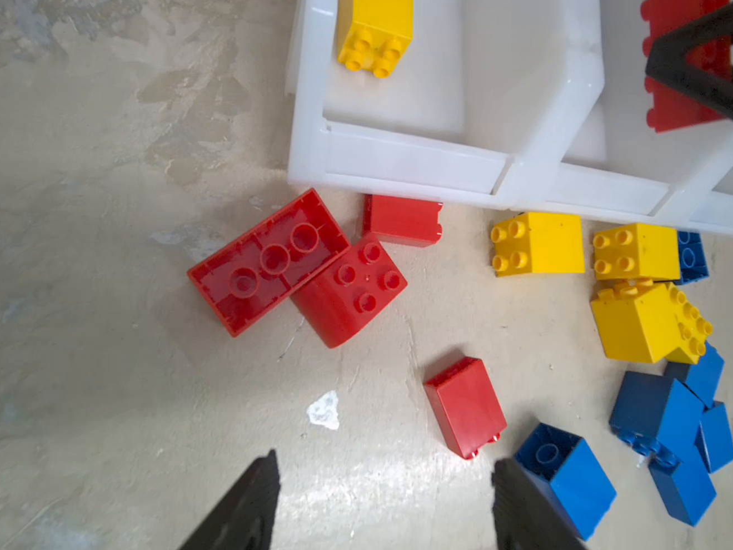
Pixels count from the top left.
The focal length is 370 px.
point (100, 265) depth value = 166 millimetres
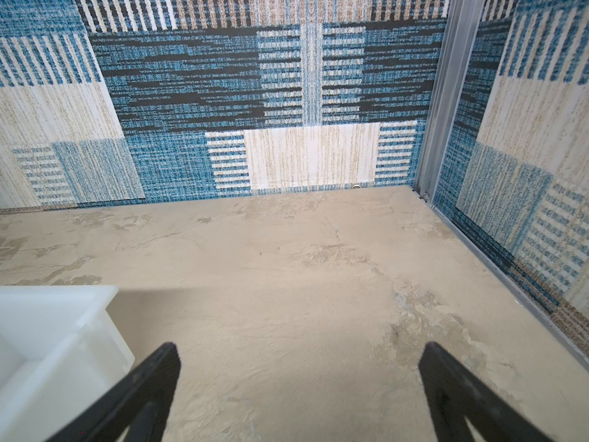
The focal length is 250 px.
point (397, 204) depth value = 435 millimetres
